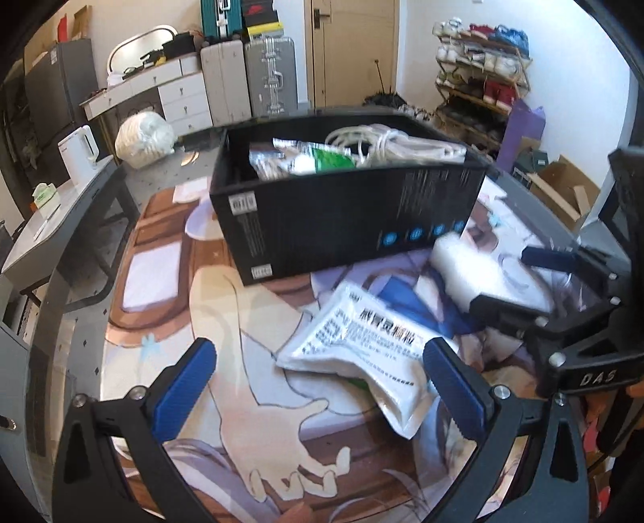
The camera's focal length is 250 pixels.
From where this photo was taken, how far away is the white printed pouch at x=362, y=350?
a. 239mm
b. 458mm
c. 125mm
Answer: c
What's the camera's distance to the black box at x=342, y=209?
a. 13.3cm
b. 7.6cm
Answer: a
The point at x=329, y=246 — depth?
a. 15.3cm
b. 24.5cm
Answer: a
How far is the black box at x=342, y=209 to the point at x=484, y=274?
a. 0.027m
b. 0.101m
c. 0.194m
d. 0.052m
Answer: b
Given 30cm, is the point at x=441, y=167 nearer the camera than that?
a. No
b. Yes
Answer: b
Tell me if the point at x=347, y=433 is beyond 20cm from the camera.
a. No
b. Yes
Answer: a
